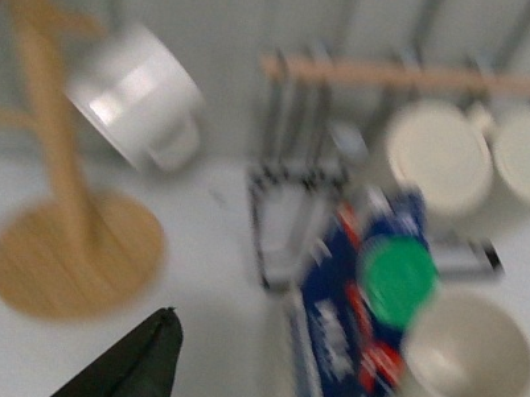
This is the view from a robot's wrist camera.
Suppose a fan blew on the cup from the side that faces the centre of the picture. Which way would it get pushed, left or right? left
Suppose a caption reads 'the green cap at [399, 271] appears on the right side of the cup'. Is the caption correct? yes
Would the gripper need to open wider for the cup than for the green cap at [399, 271]? yes
If you rescaled a life-size picture of the cup to the real size of the green cap at [399, 271], would it get smaller? yes
Suppose the gripper picks items starting from the bottom of the frame and working up. Which of the green cap at [399, 271] or the cup does it pick first? the green cap
